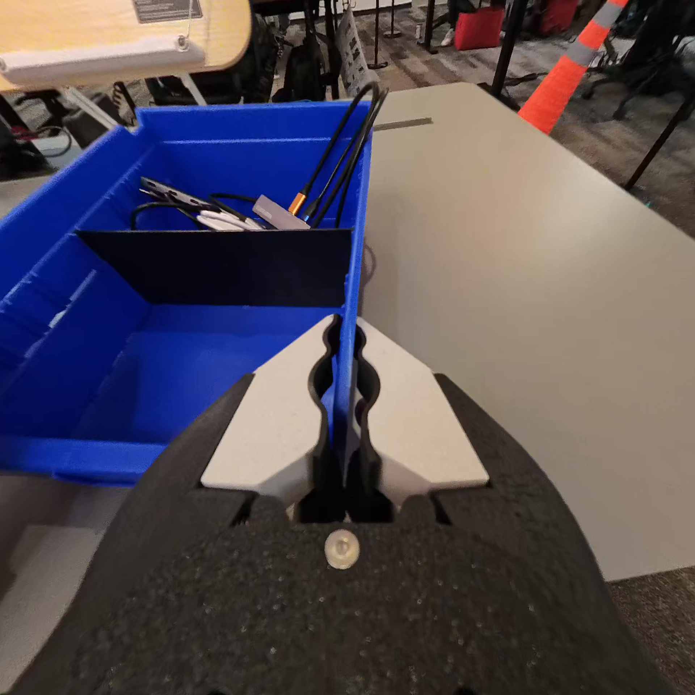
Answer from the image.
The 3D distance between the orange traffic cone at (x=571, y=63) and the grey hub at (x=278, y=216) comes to 1930 mm.
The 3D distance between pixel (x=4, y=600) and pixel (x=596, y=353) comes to 389 mm.
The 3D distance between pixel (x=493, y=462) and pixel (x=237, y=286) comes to 222 mm.
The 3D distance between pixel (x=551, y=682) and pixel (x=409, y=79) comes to 3759 mm.
